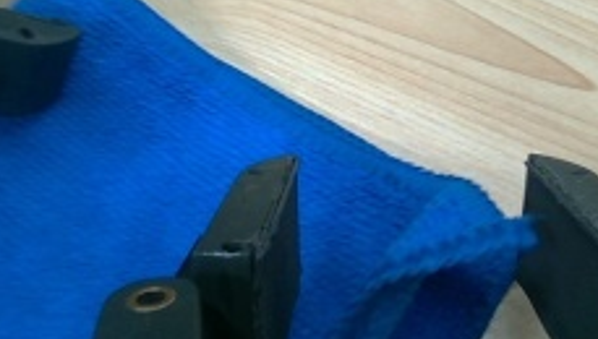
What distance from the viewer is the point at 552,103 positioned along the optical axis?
0.421 feet

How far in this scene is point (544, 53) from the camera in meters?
0.13

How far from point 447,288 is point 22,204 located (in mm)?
107

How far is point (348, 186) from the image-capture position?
11.2 cm

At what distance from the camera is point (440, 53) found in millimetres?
140

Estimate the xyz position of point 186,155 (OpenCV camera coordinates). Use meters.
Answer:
(-0.026, -0.003, 0.137)

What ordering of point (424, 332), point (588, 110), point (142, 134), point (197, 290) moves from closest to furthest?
point (197, 290) < point (424, 332) < point (588, 110) < point (142, 134)

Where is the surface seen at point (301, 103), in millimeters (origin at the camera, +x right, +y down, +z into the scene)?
(1, -17, 143)

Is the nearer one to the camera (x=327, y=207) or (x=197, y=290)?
(x=197, y=290)

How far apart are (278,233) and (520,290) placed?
0.06m

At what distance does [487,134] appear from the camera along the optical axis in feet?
0.42

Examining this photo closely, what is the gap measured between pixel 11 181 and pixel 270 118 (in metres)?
0.07

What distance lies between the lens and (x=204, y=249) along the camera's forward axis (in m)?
0.07

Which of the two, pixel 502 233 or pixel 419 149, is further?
pixel 419 149

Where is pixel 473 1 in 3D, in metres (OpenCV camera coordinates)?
(0.046, -0.044, 0.144)

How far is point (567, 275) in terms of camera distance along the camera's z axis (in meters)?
0.08

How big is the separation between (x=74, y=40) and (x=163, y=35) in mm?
23

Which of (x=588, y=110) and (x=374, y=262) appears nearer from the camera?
(x=374, y=262)

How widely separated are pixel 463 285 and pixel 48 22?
107 mm

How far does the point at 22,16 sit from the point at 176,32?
0.04 meters

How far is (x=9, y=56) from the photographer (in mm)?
123

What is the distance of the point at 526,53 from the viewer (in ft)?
0.44

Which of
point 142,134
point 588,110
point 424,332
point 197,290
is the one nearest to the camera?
point 197,290
